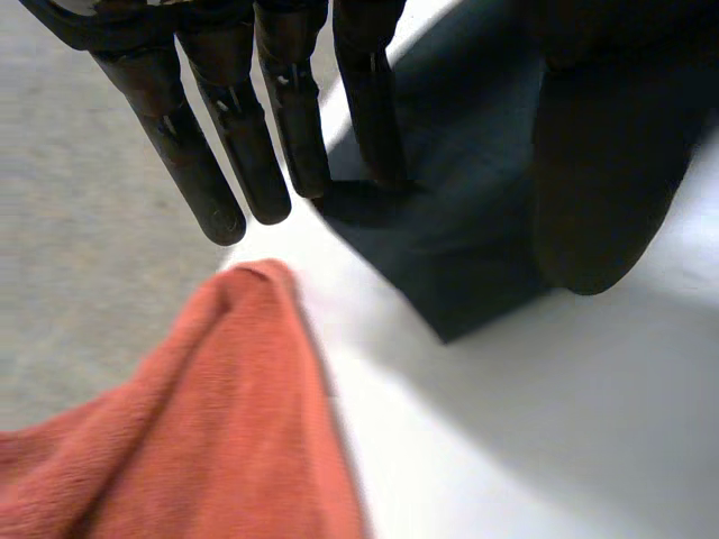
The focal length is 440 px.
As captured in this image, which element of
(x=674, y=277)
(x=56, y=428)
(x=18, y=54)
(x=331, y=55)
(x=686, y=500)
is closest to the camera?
(x=686, y=500)

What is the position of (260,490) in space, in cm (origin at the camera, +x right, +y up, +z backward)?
(-4.5, -9.8, -19.7)

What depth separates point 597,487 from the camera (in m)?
0.114

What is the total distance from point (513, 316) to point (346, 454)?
3.66 inches

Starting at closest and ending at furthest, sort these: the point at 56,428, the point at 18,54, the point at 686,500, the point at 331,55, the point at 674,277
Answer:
the point at 686,500 → the point at 674,277 → the point at 56,428 → the point at 18,54 → the point at 331,55

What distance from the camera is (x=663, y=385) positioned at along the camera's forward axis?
0.114m

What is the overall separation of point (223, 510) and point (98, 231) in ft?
1.390

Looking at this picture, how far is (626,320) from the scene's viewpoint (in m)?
0.130

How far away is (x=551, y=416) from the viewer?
13.3cm

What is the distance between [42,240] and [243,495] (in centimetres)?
43.6

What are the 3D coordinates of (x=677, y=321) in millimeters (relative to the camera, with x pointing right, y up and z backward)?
(86, -13, -119)

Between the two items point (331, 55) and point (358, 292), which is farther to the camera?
point (331, 55)

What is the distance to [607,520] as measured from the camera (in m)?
0.109

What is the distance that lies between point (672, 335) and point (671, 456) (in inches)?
1.25

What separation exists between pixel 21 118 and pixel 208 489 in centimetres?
46.1

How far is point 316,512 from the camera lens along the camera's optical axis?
0.176m

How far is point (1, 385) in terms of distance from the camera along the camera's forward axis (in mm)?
491

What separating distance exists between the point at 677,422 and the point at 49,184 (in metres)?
0.575

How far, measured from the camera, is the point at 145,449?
8.67 inches

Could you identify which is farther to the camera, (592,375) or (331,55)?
(331,55)

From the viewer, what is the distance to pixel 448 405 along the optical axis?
16.4 centimetres

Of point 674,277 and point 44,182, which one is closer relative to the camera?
point 674,277

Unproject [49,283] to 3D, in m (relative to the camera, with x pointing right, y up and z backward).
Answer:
(-0.351, -0.012, -0.495)
